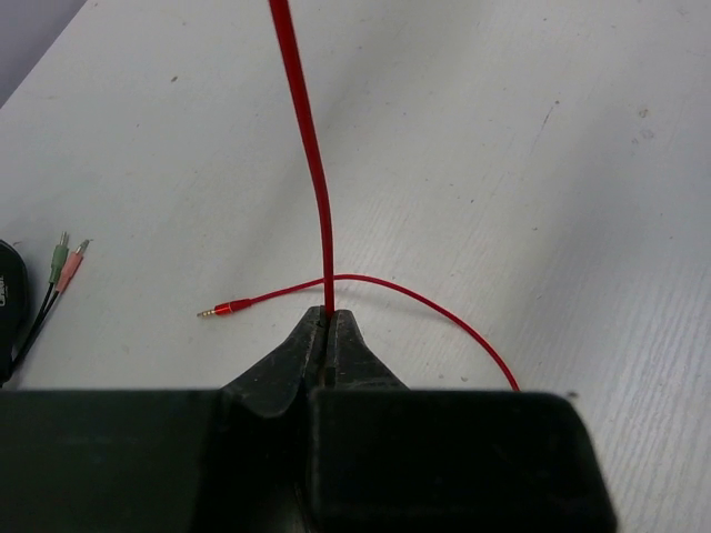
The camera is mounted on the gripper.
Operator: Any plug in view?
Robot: Yes.
